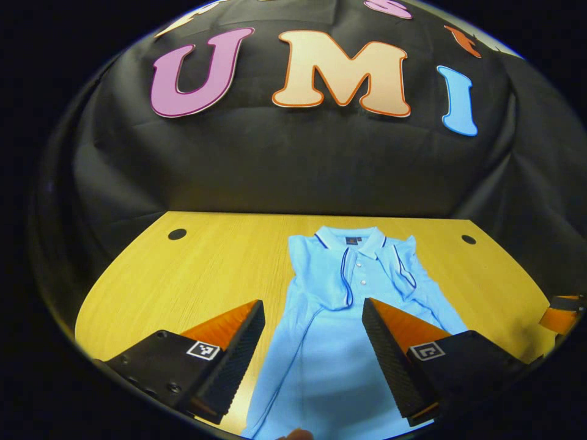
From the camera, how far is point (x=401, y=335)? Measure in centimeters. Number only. 7.7
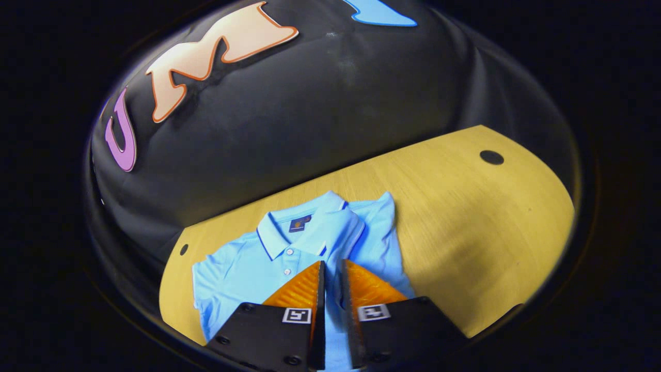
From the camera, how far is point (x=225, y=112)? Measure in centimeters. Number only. 23.4
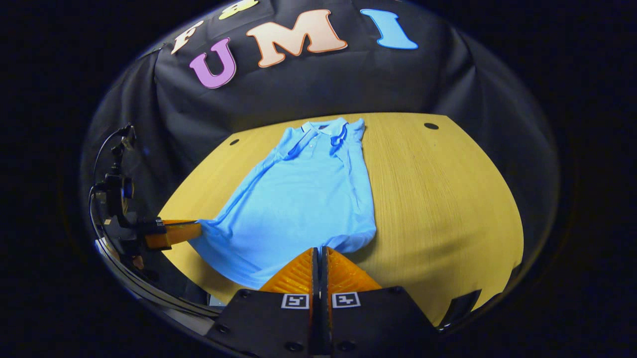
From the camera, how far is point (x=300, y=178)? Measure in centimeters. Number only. 37.1
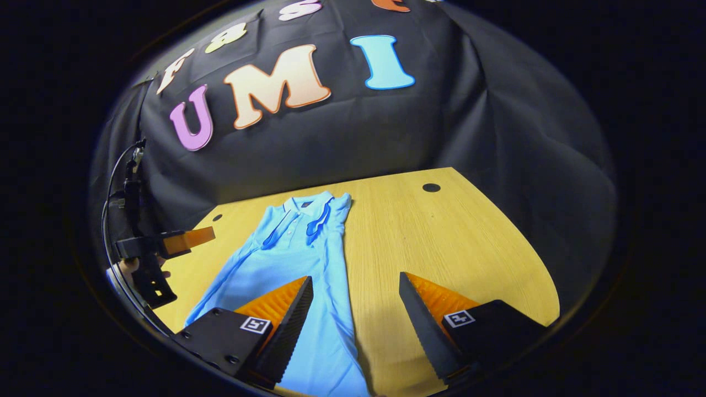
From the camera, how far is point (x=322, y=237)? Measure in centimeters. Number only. 38.6
